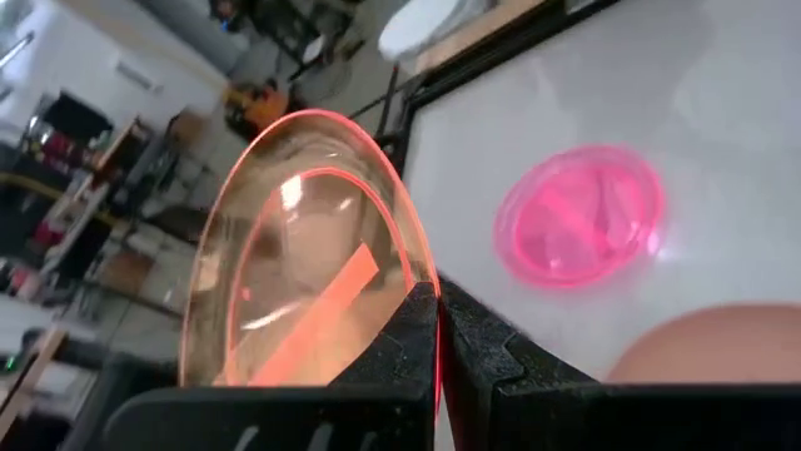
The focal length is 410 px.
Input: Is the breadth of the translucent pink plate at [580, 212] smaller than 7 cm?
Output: Nope
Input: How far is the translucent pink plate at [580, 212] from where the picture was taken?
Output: 39.4 cm
